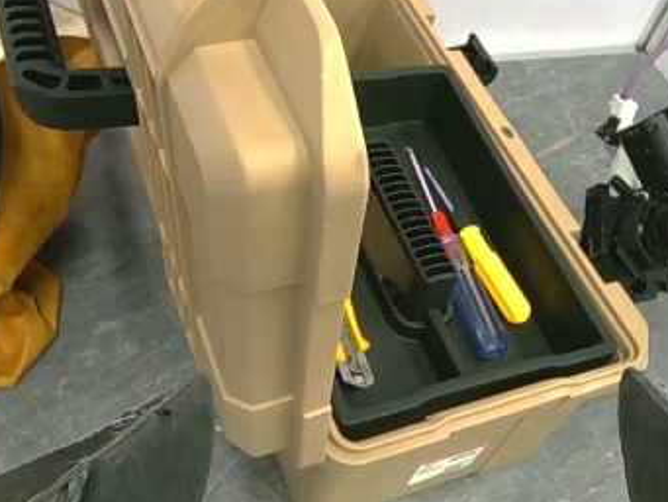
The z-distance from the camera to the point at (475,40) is 28.2 in.
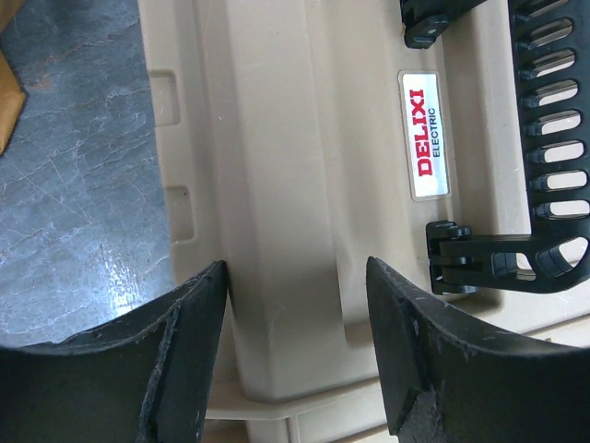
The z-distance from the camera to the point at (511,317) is 6.5 in.
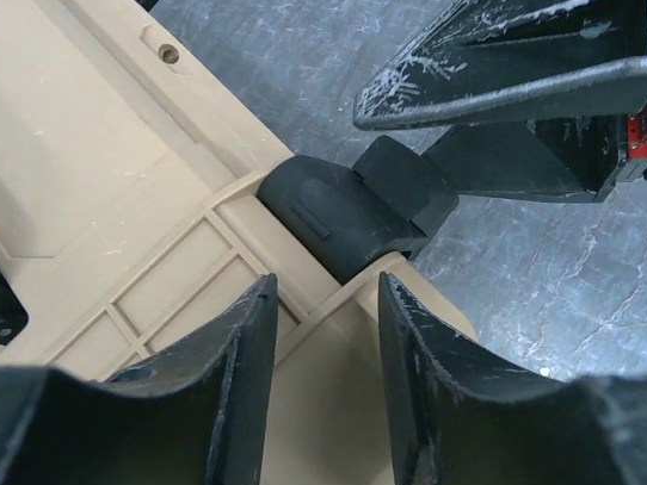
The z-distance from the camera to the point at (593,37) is 4.5 in.
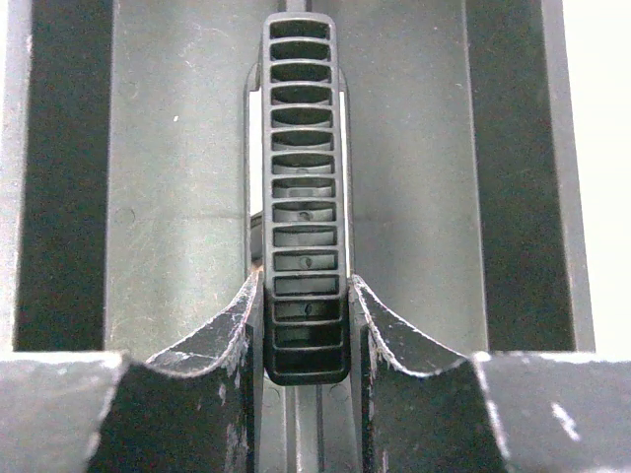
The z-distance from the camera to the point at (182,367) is 2.6 in.
